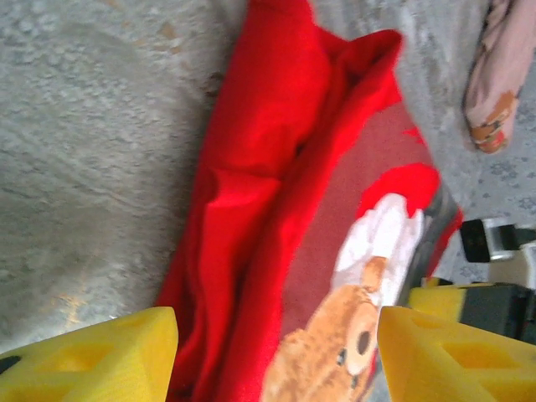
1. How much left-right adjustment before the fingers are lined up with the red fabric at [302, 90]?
0.9cm right
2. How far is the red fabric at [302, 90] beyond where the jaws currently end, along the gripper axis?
approximately 5.2cm
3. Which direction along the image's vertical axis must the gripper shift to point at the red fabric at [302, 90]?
up
